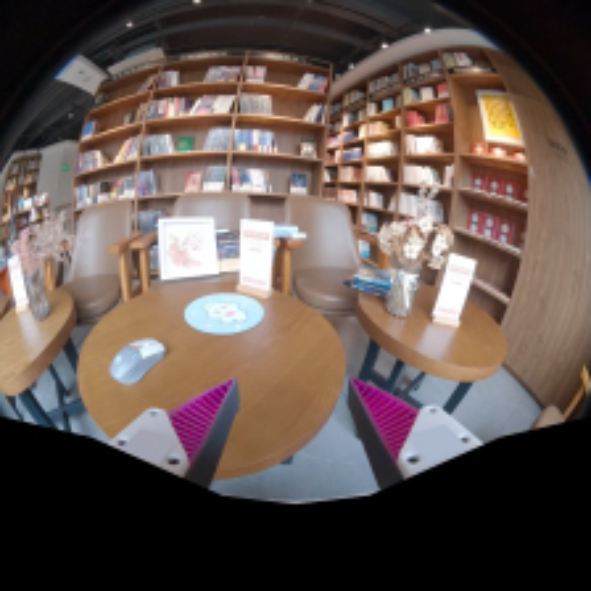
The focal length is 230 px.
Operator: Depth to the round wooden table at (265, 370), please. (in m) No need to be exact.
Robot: Maybe 0.4 m.
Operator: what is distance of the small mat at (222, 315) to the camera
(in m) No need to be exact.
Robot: Its depth is about 0.5 m.
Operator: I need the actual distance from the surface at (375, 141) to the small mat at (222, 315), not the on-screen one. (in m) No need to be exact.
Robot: My estimate is 3.3 m.
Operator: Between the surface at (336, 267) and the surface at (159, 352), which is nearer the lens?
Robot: The surface at (159, 352) sits closer.
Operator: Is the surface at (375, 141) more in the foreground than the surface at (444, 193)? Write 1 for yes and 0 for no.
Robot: 0
